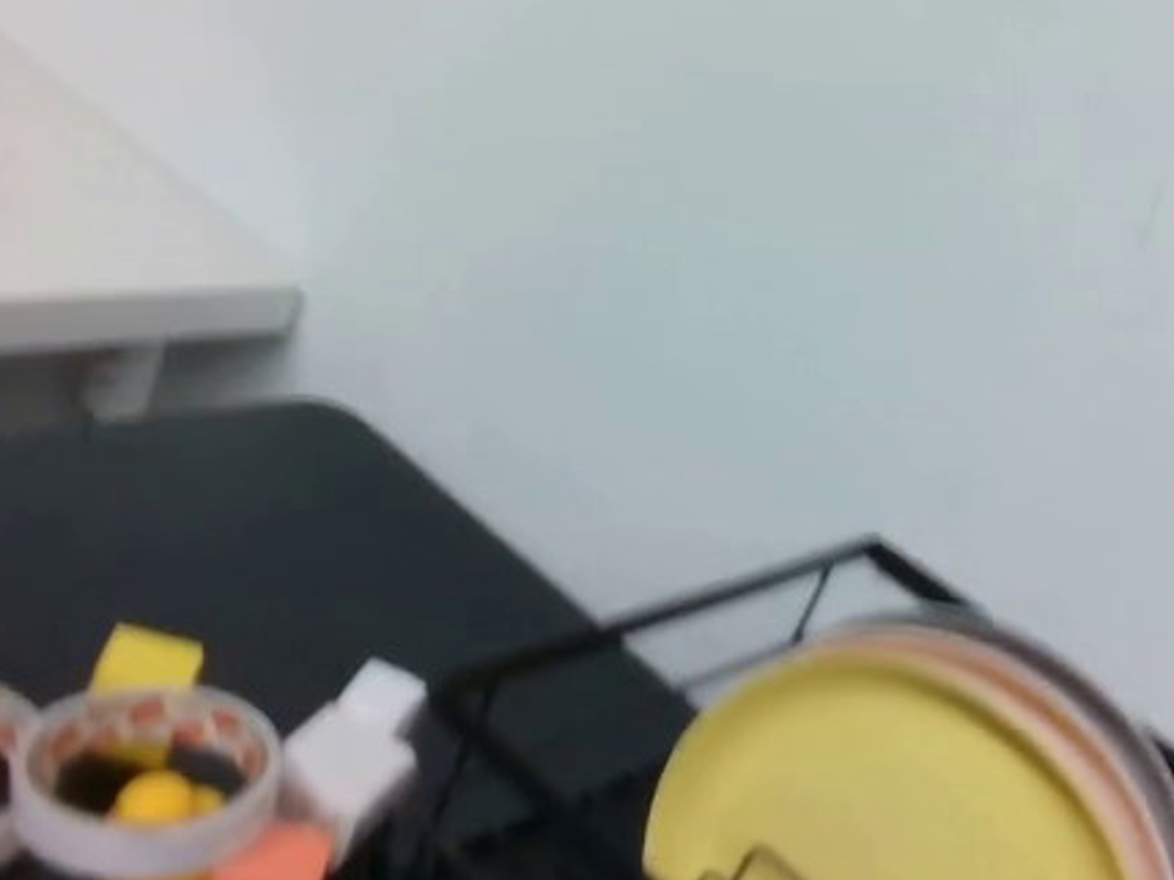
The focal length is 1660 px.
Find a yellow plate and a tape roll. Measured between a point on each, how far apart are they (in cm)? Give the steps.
Yellow plate: pixel (854, 777), depth: about 61.8 cm
Tape roll: pixel (91, 845), depth: about 55.6 cm
Difference in the image plane: about 26.0 cm
Depth difference = 61.8 - 55.6 = 6.2 cm
Straight-line distance = sqrt(difference in the image plane^2 + depth difference^2) = sqrt(26.0^2 + 6.2^2) = 26.7 cm
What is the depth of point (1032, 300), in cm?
74.0
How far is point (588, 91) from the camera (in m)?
0.86
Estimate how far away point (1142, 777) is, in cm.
56.2
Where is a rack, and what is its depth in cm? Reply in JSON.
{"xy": [517, 851], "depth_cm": 63.6}
